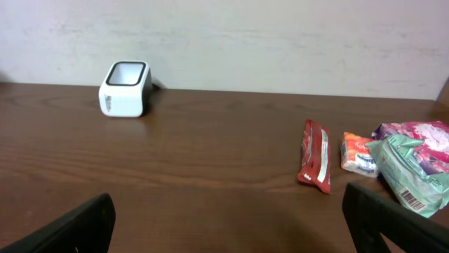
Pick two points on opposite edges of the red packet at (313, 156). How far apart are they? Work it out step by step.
True size ~ 4.2 cm
Edge pixels: (302, 156), (330, 156)
Size in pixels = 330 - 302 = 28 px
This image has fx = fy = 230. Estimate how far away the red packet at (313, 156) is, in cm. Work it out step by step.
Distance from the camera = focal length * true size / size in pixels = 230 * 4.2 / 28 = 34.5 cm
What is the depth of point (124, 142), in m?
0.409
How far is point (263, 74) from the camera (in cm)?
59.1
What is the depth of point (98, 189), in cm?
31.4
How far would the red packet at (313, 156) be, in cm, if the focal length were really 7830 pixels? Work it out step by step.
Distance from the camera = focal length * true size / size in pixels = 7830 * 4.2 / 28 = 1174.5 cm
